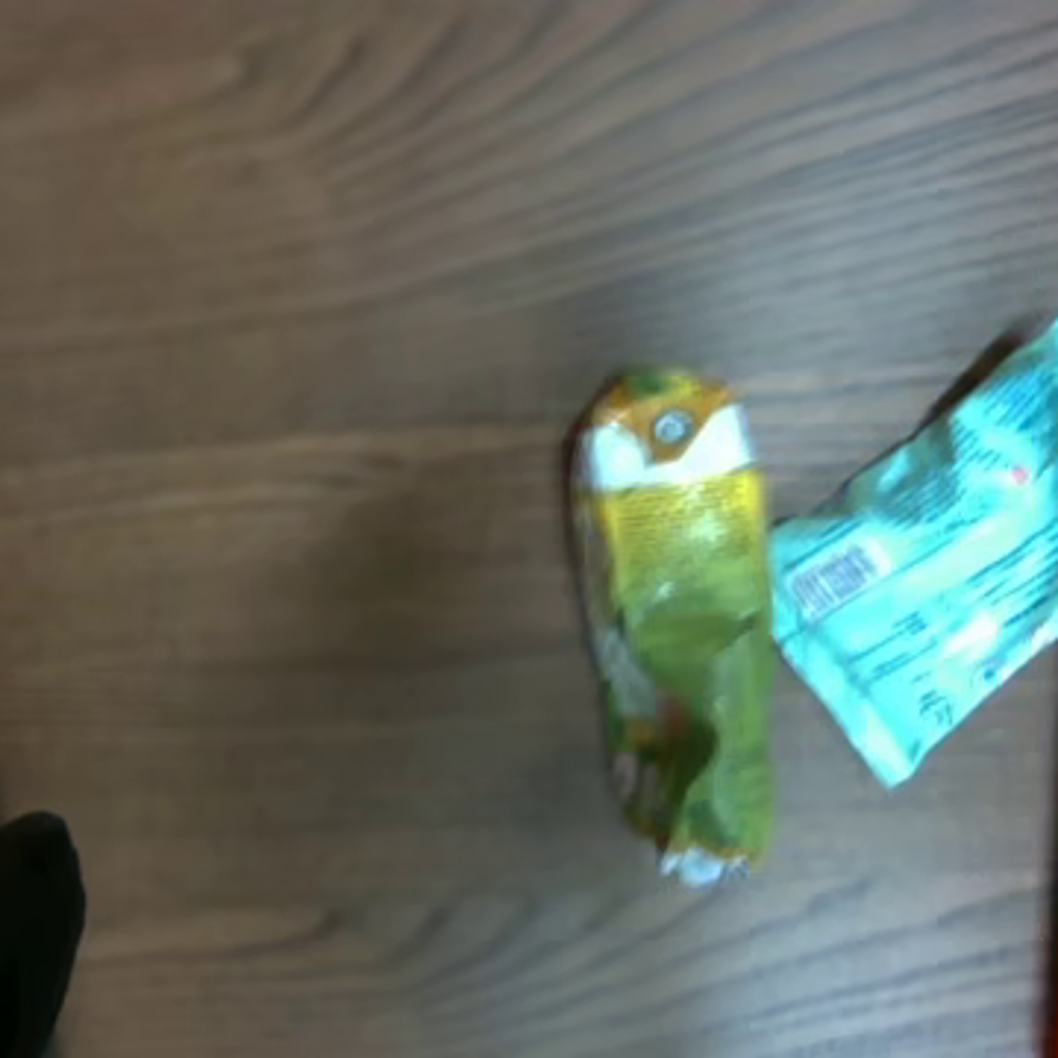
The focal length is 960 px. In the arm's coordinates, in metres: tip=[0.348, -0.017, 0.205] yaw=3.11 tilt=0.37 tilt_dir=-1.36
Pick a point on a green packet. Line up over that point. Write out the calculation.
Green packet: at (668, 483)
Where the gripper would land: (620, 603)
Offset right in the image ≈ 0.012 m
Offset up in the image ≈ 0.032 m
Image right, in the arm's axes = (cos(yaw), sin(yaw)) = (cos(3.11), sin(3.11)) = (-1.000, 0.032)
Image up, in the arm's axes = (-sin(yaw), cos(yaw)) = (-0.032, -1.000)
Move = offset right × image right + offset up × image up = 0.012 × (-1.000, 0.032) + 0.032 × (-0.032, -1.000) = (-0.013, -0.032) m
New position = tip + move = (0.348, -0.017) + (-0.013, -0.032) = (0.335, -0.049) m
Distance to move = √((-0.013)² + (-0.032)²) = 0.035 m
Lined up before the move (within 0.02 m)? 0.035 ≥ 0.02, so no
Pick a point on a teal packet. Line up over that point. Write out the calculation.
Teal packet: at (1015, 524)
Where the gripper would land: (620, 603)
Offset right in the image ≈ 0.109 m
Offset up in the image ≈ 0.021 m
Image right, in the arm's axes = (cos(yaw), sin(yaw)) = (cos(3.11), sin(3.11)) = (-1.000, 0.032)
Image up, in the arm's axes = (-sin(yaw), cos(yaw)) = (-0.032, -1.000)
Move = offset right × image right + offset up × image up = 0.109 × (-1.000, 0.032) + 0.021 × (-0.032, -1.000) = (-0.110, -0.018) m
New position = tip + move = (0.348, -0.017) + (-0.110, -0.018) = (0.238, -0.035) m
Distance to move = √((-0.110)² + (-0.018)²) = 0.111 m
Lined up before the move (within 0.02 m)? 0.111 ≥ 0.02, so no
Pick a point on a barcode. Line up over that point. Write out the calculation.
Barcode: at (839, 577)
Where the gripper would land: (620, 603)
Offset right in the image ≈ 0.063 m
Offset up in the image ≈ 0.004 m
Image right, in the arm's axes = (cos(yaw), sin(yaw)) = (cos(3.11), sin(3.11)) = (-1.000, 0.032)
Image up, in the arm's axes = (-sin(yaw), cos(yaw)) = (-0.032, -1.000)
Move = offset right × image right + offset up × image up = 0.063 × (-1.000, 0.032) + 0.004 × (-0.032, -1.000) = (-0.063, -0.002) m
New position = tip + move = (0.348, -0.017) + (-0.063, -0.002) = (0.285, -0.019) m
Distance to move = √((-0.063)² + (-0.002)²) = 0.063 m
Lined up before the move (within 0.02 m)? 0.063 ≥ 0.02, so no
